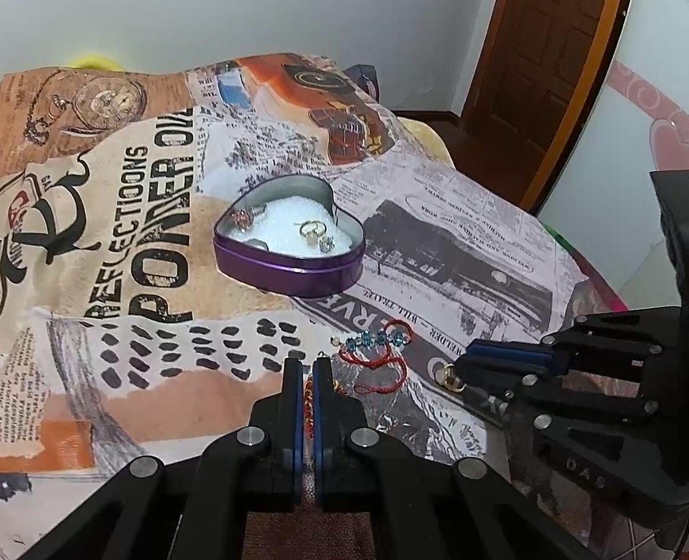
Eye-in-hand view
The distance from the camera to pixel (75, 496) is 8.3 cm.
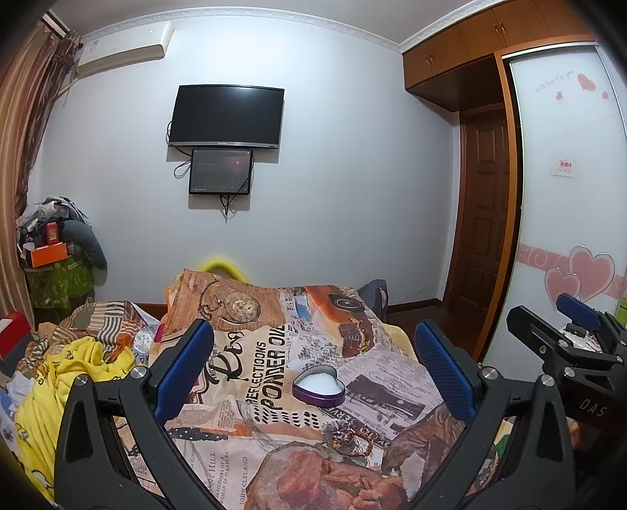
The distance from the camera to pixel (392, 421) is 33.2 cm.
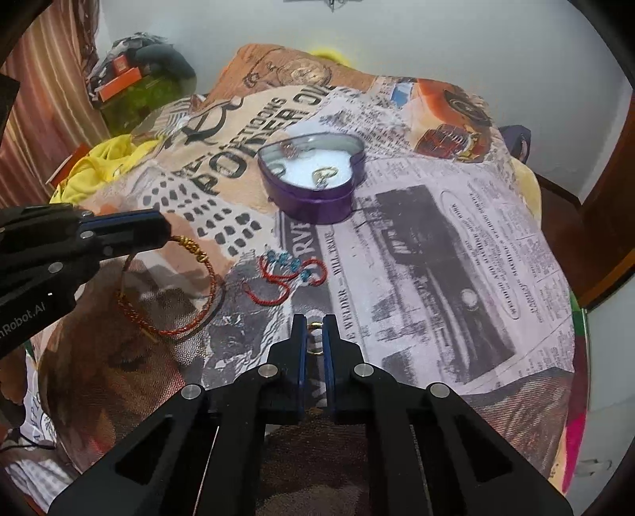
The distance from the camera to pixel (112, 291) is 12.4 cm.
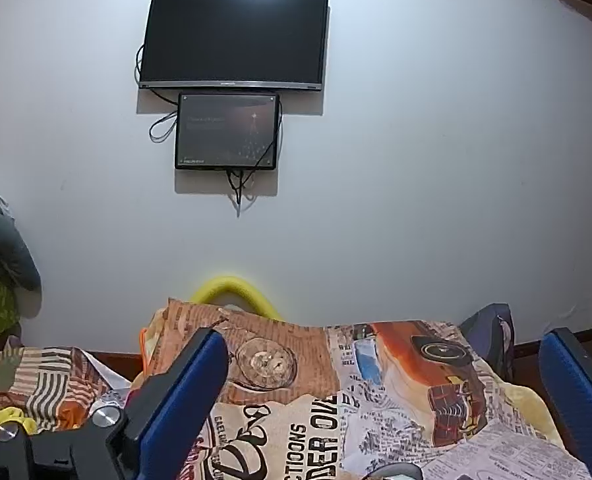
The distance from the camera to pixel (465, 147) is 163.6 cm.
